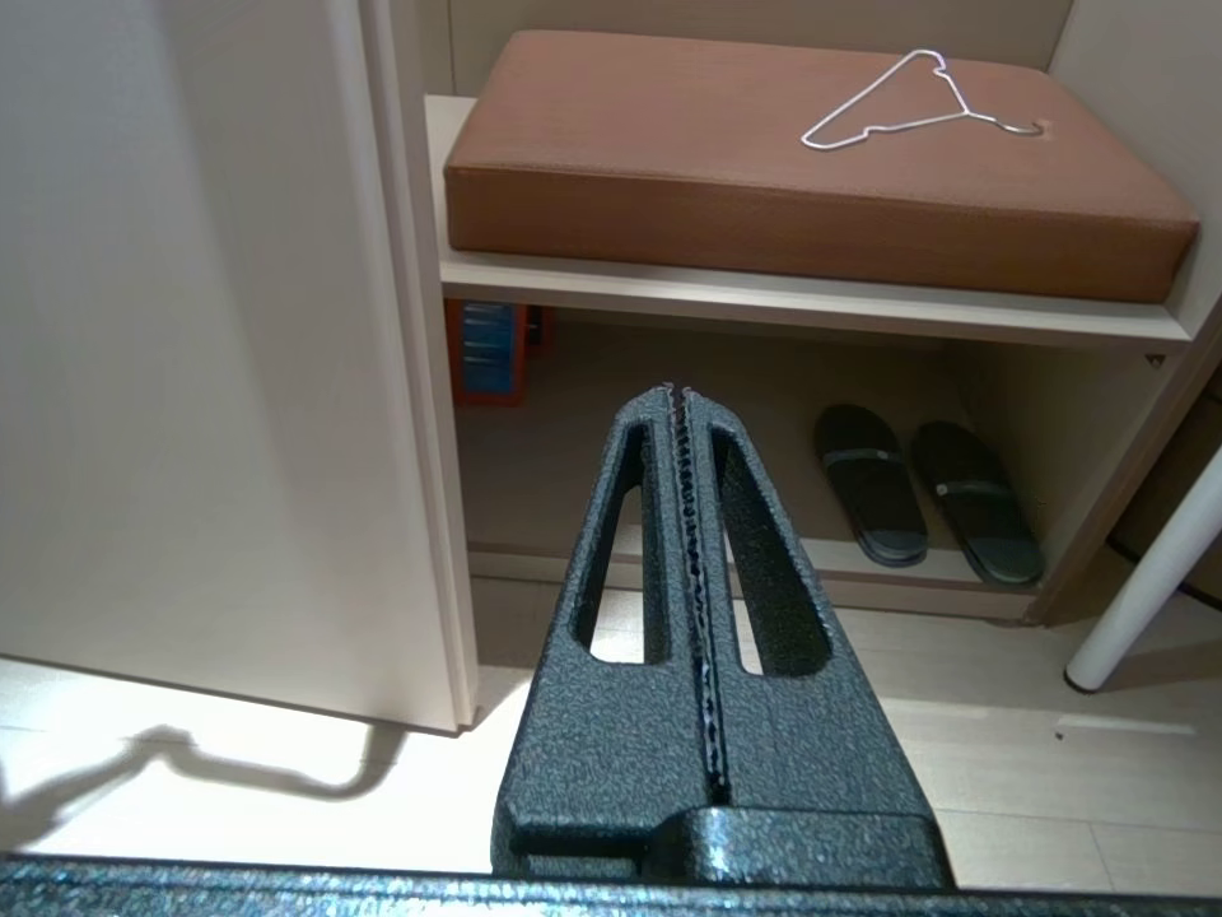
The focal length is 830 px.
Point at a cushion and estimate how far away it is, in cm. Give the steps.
Pixel: (794, 166)
Opposite edges: (461, 135), (1174, 191)
Apparent size = sqrt((1174 - 461)^2 + (191 - 135)^2) = 715 px
Real size ≈ 66.5 cm
Distance = focal length * real size / apparent size = 830 * 66.5 / 715 = 77.2 cm
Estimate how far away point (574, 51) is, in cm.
97.2
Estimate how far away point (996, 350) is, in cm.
110.7
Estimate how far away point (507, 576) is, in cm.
103.2
